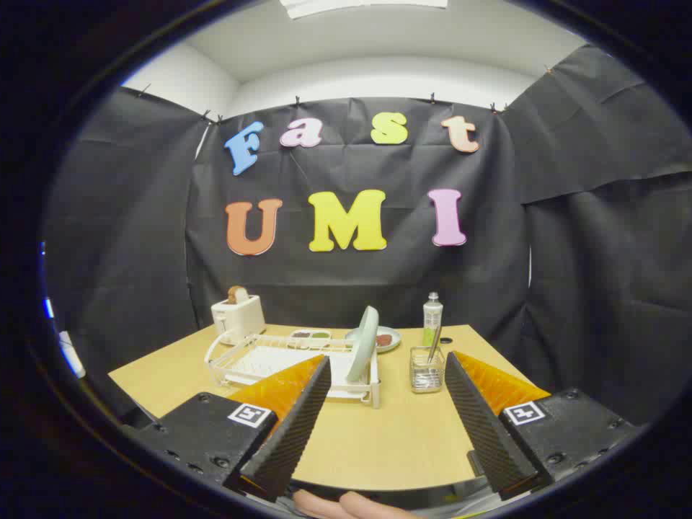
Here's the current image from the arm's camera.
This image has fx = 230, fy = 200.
What's the distance to the pale green plate @ <362, 344> from the camera position in centimeters? Leave out the unit. -> 41.3
Quick check: how far is the white dish rack @ <259, 362> from the surface at <500, 216> in centimeters? Leave out the unit. -> 115.5
Looking at this photo, what's the depth of the white toaster @ <238, 318> in centimeters? Leave out the unit. -> 68.9
